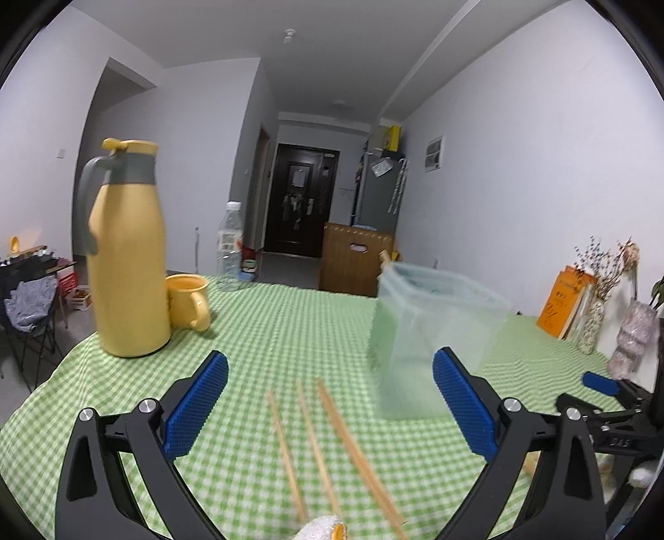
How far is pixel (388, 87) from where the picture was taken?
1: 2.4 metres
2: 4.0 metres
1
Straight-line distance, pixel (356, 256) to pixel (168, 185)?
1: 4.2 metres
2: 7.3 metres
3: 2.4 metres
3
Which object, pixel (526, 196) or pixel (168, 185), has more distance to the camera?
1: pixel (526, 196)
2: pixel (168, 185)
2
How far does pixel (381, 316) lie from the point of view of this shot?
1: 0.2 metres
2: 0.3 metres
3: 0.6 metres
2
